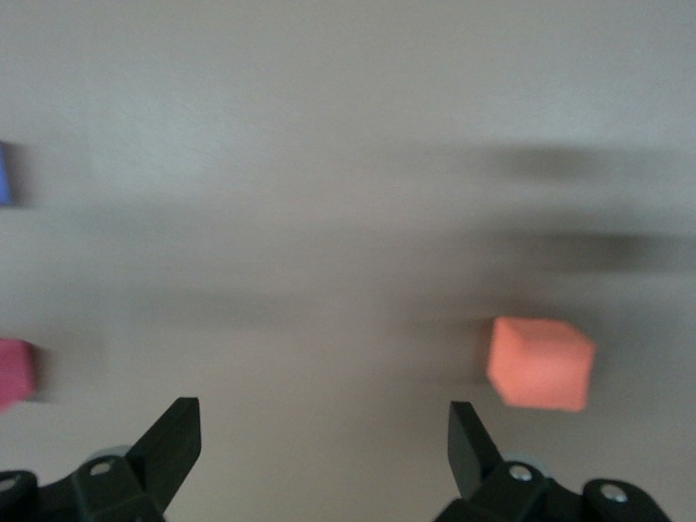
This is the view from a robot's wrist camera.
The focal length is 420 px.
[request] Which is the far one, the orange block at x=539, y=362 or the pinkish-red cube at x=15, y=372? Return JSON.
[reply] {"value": "pinkish-red cube"}
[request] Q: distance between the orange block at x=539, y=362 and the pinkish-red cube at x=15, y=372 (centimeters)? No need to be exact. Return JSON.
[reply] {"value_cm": 50}
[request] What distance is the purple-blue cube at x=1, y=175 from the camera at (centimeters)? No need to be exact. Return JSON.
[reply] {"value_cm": 40}
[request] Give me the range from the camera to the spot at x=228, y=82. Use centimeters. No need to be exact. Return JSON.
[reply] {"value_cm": 37}
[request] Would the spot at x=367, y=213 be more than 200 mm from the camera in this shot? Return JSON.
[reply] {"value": true}
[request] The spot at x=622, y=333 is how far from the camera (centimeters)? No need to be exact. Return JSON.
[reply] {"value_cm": 39}
